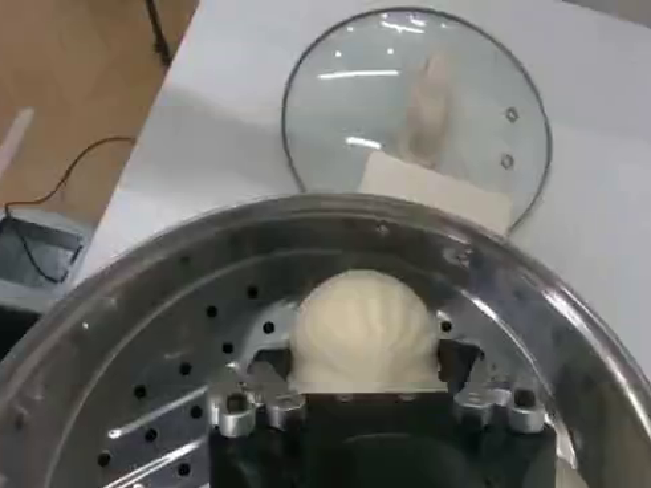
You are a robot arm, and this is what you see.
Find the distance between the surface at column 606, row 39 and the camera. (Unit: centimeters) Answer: 49.9 cm
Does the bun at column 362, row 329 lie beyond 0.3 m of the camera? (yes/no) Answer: no
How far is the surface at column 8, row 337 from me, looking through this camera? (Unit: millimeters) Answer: 762 mm
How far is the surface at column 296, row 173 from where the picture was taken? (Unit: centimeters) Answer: 43.2 cm
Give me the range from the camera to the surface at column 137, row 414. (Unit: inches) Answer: 8.9 in
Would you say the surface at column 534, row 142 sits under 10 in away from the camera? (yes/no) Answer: no
